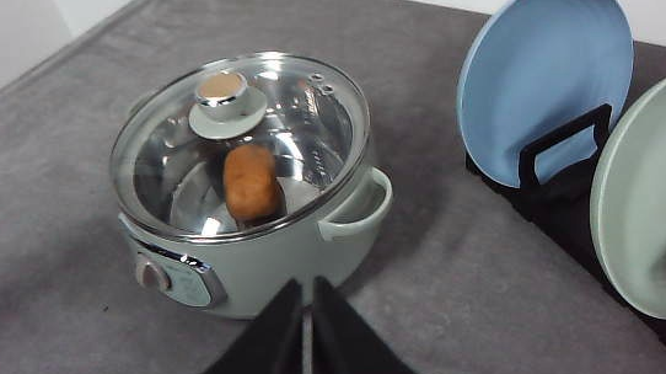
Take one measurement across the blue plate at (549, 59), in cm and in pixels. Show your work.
Actual span ≈ 19.1 cm
Edge pixels: (460, 130), (625, 18)
Apparent span = √((625 − 460)² + (130 − 18)²) = 199 px
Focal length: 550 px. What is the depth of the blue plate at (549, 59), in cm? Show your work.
Depth = focal length × actual span ÷ apparent span = 550 × 19.1 ÷ 199 = 52.8 cm
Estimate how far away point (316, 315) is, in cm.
10.8
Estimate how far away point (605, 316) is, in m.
0.472
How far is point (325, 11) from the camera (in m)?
0.896
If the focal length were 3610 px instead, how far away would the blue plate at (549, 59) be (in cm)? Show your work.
Depth = focal length × actual span ÷ apparent span = 3610 × 19.1 ÷ 199 = 346.5 cm
